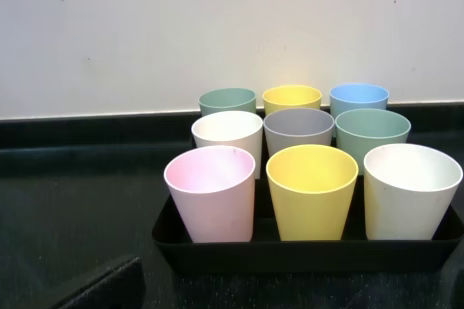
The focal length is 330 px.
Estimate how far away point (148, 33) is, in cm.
45.7
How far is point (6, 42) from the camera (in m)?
0.458
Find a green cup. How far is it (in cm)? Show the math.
Position in the image: (238, 98)
Edges: (199, 102), (255, 99)
Size in the image = √((255 − 199)² + (102 − 99)²) = 56 px
True size ≈ 8.1 cm
Depth = focal length × true size / size in the image = 330 × 8.1 / 56 = 47.7 cm
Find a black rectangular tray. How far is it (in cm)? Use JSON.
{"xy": [355, 254], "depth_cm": 27.2}
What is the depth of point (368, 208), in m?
0.282
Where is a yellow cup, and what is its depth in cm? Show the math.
Position in the image: (313, 170)
Edges: (311, 145), (313, 239)
Size in the image = √((313 − 311)² + (239 − 145)²) = 94 px
True size ≈ 8.5 cm
Depth = focal length × true size / size in the image = 330 × 8.5 / 94 = 29.8 cm
